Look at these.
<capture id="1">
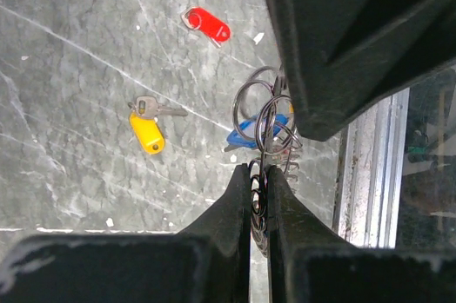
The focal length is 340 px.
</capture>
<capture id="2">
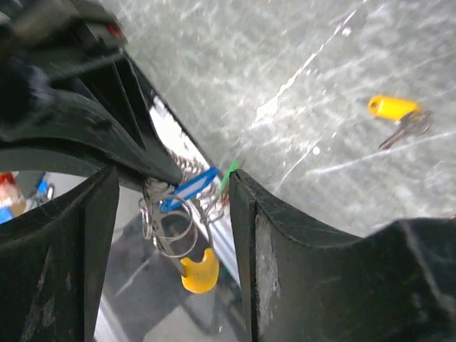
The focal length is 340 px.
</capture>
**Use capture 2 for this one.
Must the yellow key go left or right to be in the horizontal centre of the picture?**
left

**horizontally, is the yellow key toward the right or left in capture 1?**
left

